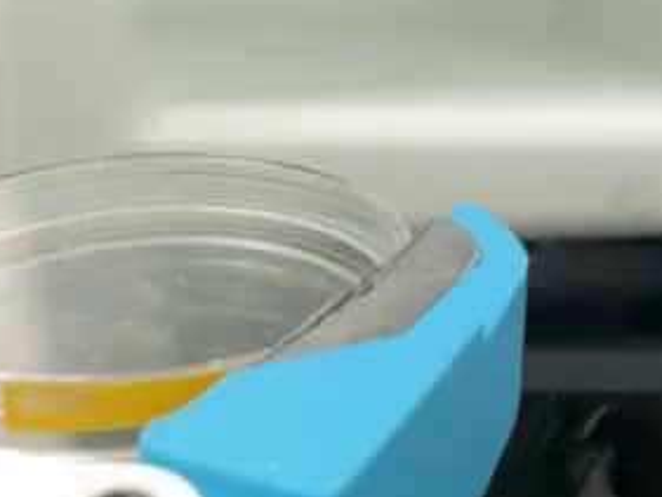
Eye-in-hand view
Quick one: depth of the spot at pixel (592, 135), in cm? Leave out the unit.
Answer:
33.7
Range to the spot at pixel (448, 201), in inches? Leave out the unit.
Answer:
13.2
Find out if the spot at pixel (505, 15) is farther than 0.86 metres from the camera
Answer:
no
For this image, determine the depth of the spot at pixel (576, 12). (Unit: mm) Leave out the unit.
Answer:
551
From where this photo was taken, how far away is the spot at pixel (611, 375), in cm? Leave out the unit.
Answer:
36.0
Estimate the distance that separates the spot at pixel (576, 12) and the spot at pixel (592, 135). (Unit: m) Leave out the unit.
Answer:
0.236
